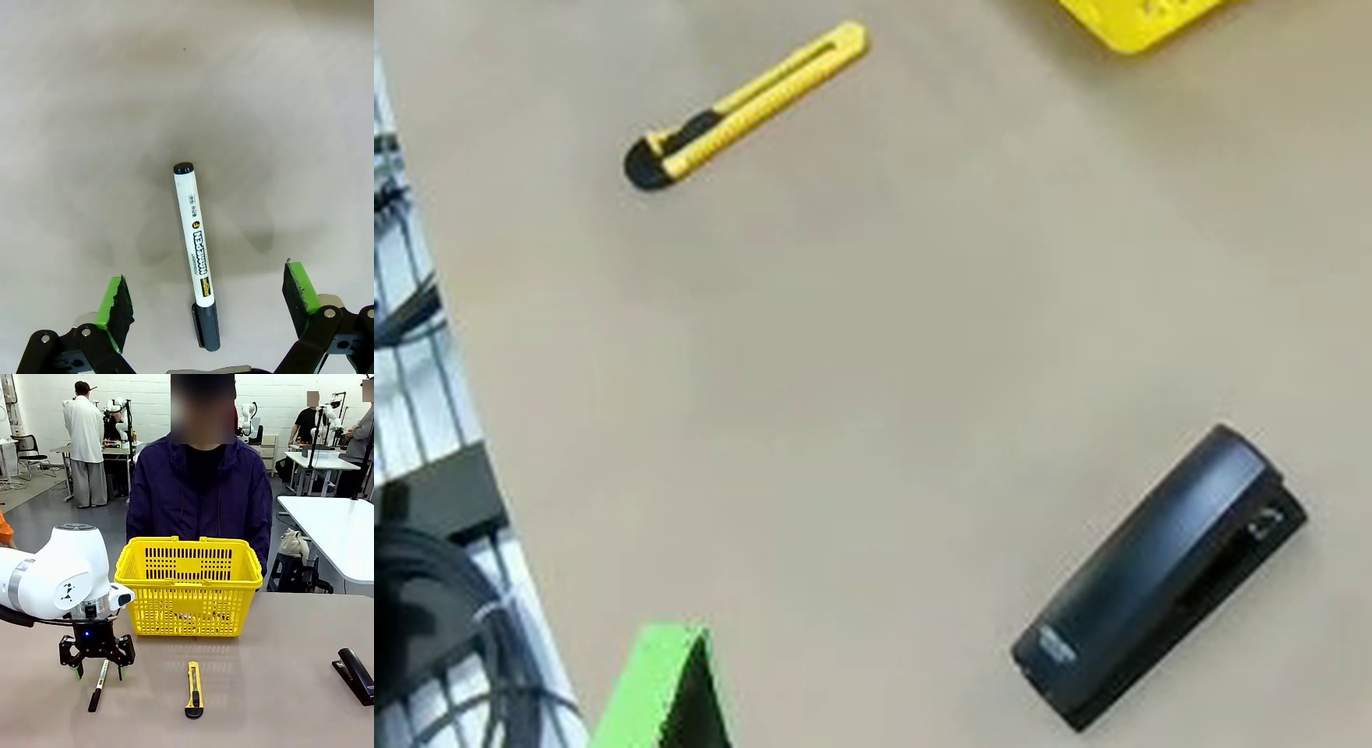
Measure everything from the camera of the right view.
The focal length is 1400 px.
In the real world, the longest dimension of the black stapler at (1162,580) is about 113 millimeters.
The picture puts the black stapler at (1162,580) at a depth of 469 millimeters.
